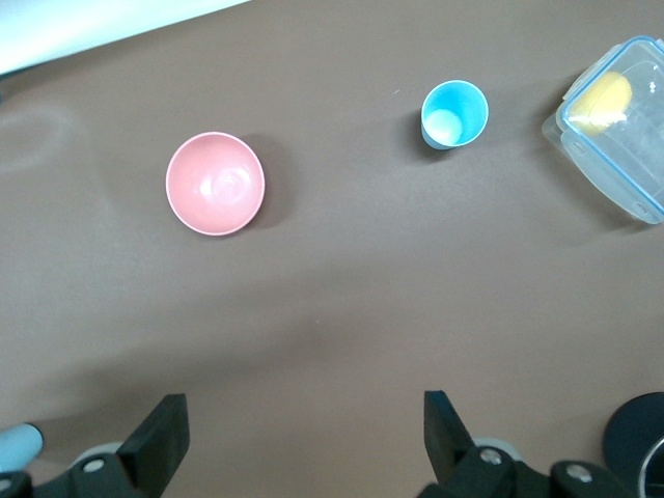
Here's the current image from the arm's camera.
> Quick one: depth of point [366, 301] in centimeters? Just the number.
56.7
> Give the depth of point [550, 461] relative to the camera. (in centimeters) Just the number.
56.2
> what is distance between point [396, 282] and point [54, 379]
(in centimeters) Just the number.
55.2
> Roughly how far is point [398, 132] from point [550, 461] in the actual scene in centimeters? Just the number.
50.8
